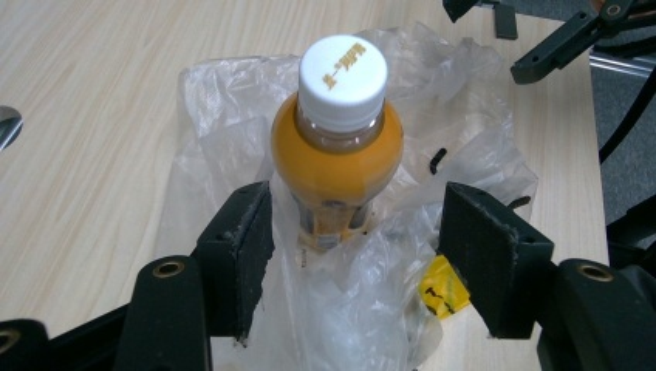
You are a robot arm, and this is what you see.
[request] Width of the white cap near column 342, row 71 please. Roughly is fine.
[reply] 0.03 meters
